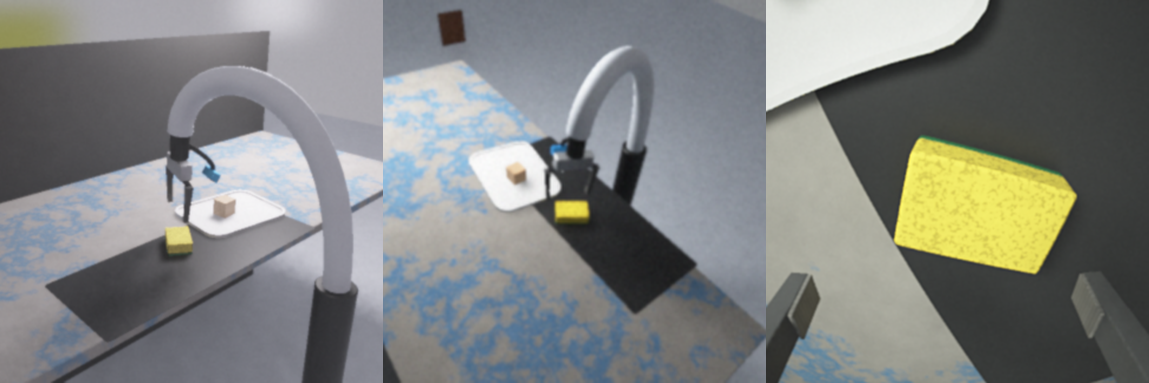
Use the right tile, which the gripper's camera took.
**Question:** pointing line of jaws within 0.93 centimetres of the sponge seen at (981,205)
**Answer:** No.

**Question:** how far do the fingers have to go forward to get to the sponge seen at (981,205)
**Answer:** Approx. 2.2 inches.

